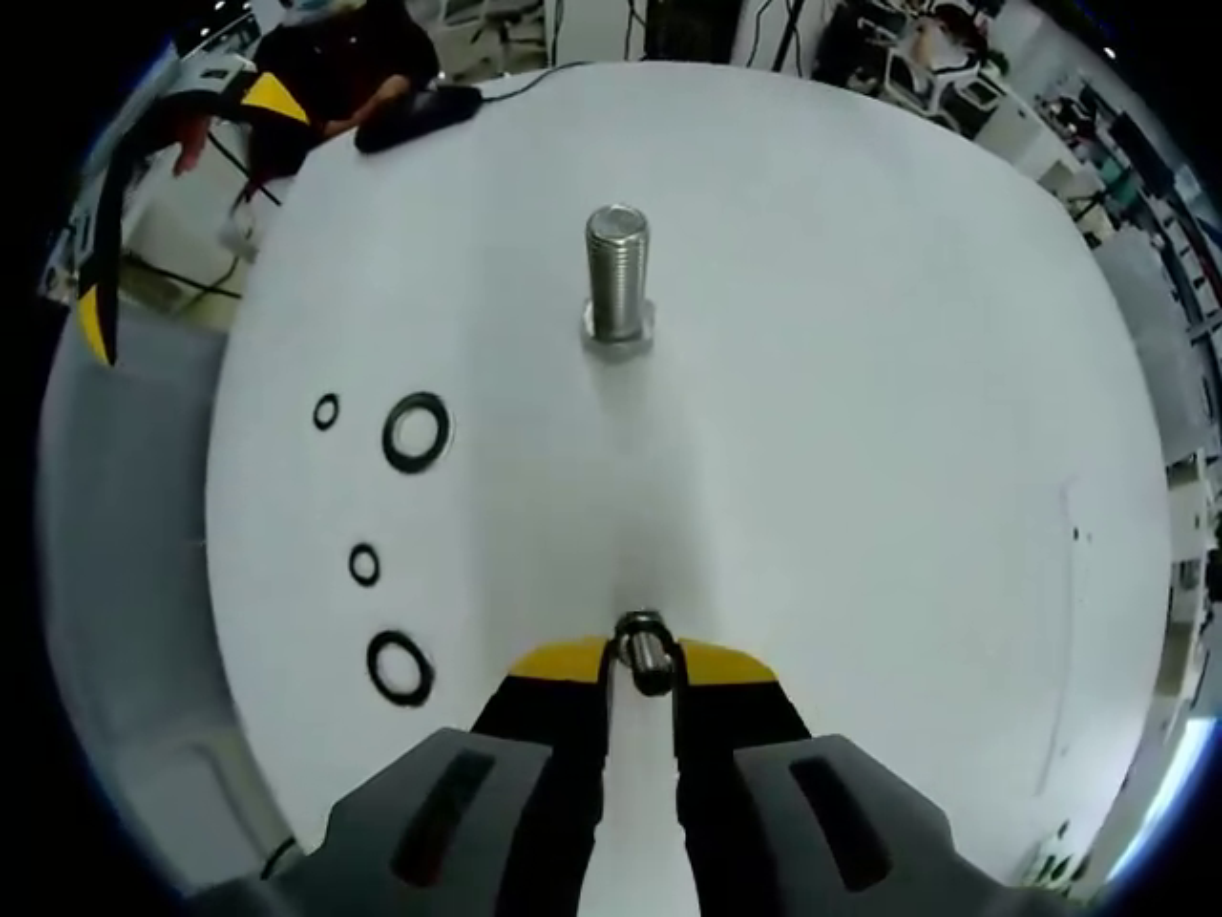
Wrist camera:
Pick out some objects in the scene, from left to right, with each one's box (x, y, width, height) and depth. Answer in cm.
black rubber ring: [367, 630, 68, 77]; 13.9 cm
black rubber ring: [382, 392, 71, 82]; 16.0 cm
large silver bolt: [582, 204, 71, 157]; 14.6 cm

